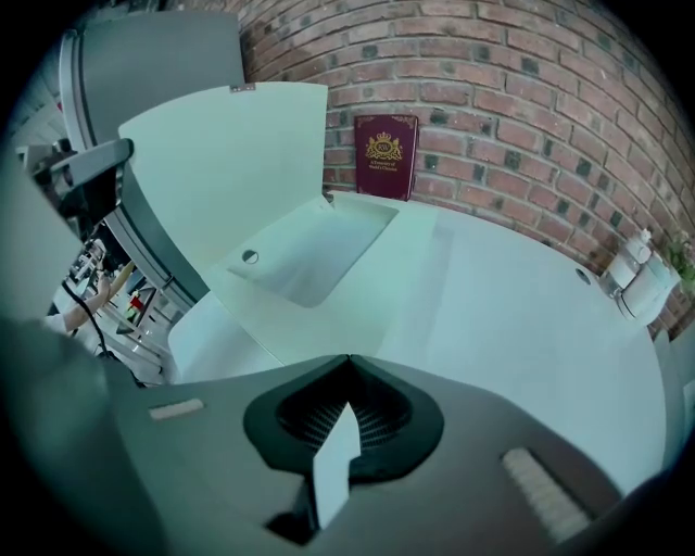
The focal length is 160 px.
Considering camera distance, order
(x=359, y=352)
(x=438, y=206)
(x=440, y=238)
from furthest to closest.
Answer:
(x=438, y=206) > (x=440, y=238) > (x=359, y=352)

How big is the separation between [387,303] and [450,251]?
213mm

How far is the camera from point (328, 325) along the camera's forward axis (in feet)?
0.428

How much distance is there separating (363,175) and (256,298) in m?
0.417

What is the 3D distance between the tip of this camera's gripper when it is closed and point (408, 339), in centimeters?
10.1

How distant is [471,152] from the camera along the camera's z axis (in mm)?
272

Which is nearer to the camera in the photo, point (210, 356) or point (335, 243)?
point (210, 356)

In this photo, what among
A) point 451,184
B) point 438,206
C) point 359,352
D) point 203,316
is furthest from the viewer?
point 438,206

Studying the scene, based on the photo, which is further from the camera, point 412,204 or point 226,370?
point 412,204

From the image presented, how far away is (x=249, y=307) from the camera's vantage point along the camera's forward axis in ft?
0.454

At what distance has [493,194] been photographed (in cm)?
30.3

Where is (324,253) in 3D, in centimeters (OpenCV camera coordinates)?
(-4.2, -3.6, 27.6)

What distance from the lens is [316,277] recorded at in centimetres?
24.1

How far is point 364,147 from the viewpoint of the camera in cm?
35.4

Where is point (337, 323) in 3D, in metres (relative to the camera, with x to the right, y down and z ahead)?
(-0.010, 0.039, 0.130)

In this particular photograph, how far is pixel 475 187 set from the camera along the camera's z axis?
319 mm

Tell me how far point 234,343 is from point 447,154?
55.4cm

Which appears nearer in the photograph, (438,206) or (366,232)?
(366,232)

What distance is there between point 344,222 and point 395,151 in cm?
21.4

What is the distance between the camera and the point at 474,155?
27.4cm

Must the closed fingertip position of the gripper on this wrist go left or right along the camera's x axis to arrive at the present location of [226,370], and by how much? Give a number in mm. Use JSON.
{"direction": "left", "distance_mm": 140}

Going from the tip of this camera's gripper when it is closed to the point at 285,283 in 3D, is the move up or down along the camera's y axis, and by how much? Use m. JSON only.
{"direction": "up", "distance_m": 0.039}

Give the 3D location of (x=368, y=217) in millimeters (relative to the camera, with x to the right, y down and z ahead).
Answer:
(41, -119, 329)

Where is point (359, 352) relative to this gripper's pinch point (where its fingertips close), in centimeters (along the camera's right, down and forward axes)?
(1.5, 0.6, 1.2)

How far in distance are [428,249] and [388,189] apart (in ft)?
0.734

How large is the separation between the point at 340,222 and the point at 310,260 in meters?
0.127

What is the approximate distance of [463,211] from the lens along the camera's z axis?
1.227 feet
